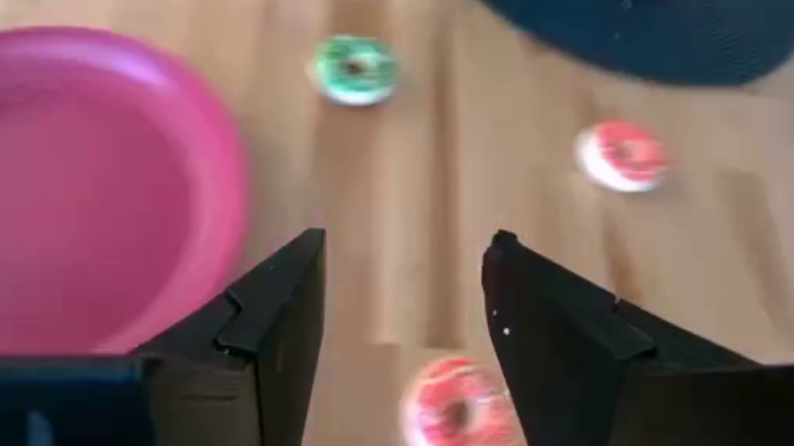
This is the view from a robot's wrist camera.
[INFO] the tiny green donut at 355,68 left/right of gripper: left
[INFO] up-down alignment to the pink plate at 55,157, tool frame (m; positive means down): +0.028
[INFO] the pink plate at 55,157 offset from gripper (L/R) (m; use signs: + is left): +0.173
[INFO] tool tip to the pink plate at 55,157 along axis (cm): 15.1
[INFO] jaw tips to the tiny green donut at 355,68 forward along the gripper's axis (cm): 21.6
